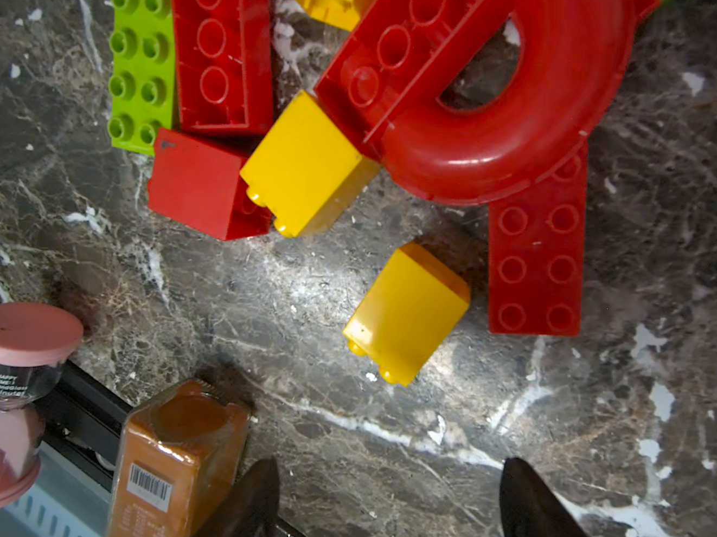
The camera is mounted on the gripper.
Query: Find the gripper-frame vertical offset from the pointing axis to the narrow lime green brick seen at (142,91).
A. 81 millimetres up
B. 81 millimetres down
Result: A. 81 millimetres up
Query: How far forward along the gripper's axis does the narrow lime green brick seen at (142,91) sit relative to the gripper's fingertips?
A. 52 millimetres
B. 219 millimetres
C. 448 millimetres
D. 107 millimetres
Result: D. 107 millimetres
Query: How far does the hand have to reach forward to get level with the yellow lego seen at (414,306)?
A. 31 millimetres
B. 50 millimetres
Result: B. 50 millimetres
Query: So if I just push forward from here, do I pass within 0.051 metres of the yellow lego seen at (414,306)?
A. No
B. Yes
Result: B. Yes
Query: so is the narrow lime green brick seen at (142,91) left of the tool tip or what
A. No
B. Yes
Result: B. Yes
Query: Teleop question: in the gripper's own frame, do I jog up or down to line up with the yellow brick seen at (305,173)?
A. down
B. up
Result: B. up
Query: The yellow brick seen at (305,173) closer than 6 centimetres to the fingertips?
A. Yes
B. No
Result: B. No
